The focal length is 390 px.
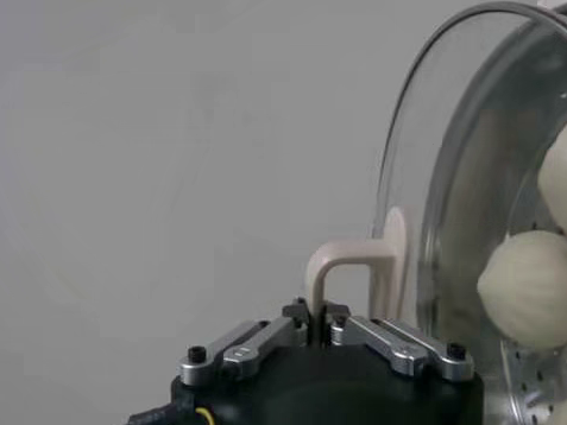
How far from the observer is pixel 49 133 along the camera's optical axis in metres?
0.539

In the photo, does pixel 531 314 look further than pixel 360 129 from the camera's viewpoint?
No

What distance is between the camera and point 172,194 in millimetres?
529

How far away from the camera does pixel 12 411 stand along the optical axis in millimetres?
575

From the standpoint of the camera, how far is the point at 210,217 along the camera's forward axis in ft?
1.729

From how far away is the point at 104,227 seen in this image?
54.3cm

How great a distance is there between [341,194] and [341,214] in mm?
26

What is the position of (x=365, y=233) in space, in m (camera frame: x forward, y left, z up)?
(0.512, -0.108, -0.027)

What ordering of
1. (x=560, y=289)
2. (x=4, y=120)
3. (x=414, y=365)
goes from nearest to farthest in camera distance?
1. (x=414, y=365)
2. (x=560, y=289)
3. (x=4, y=120)

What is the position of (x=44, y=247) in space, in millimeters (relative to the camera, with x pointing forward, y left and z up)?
(553, 336, -49)

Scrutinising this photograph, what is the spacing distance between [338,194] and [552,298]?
0.305m

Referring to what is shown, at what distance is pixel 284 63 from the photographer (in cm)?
49.5

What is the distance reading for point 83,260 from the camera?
1.803 feet

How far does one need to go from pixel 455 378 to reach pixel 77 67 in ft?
1.878

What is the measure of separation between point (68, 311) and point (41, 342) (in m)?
0.064

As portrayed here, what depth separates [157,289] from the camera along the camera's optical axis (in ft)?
1.778

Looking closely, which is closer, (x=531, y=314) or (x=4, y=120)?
(x=531, y=314)

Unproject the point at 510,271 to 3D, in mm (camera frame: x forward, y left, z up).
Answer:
(250, -149, -38)

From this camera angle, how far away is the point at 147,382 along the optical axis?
554 millimetres

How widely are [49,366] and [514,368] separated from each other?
1.948 feet

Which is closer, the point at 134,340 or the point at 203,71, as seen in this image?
the point at 203,71

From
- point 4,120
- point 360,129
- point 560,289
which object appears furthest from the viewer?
point 4,120

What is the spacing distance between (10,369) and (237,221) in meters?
0.404
